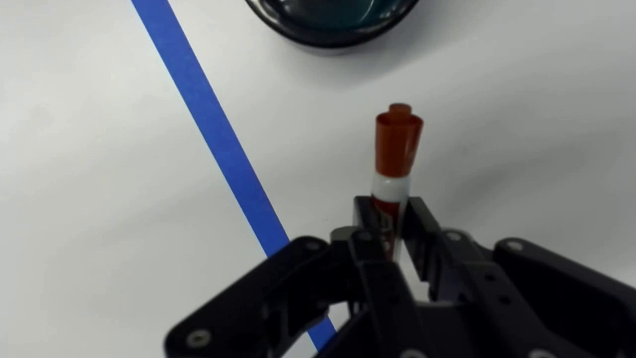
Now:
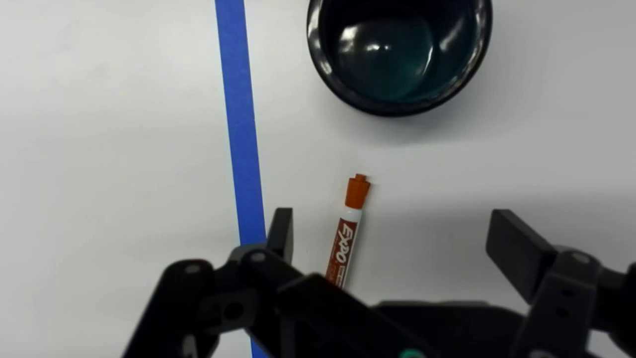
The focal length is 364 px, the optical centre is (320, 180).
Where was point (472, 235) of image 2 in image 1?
[482, 139]
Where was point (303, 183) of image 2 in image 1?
[295, 150]
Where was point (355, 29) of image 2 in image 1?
out of view
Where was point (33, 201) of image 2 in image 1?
[34, 270]
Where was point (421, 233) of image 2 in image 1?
[430, 156]
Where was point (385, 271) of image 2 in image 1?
hidden
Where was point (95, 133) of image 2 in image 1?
[65, 180]
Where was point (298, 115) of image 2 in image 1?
[263, 82]
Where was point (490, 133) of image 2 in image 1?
[466, 26]
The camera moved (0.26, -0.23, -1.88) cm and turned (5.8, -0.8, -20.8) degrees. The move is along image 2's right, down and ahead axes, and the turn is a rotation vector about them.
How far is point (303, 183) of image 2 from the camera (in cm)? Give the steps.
Same point in image 1: (295, 150)
Lens distortion: small
Corrected for the turn = (295, 150) rotated by (-5.8, 0.8, 20.8) degrees = (306, 180)
Disparity in x = 306 - 303 = 3 px, too small to triangulate
Depth ≈ 31.1 cm
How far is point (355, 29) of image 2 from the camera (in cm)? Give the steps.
Same point in image 1: out of view, so can't triangulate
Depth ≈ 27.6 cm
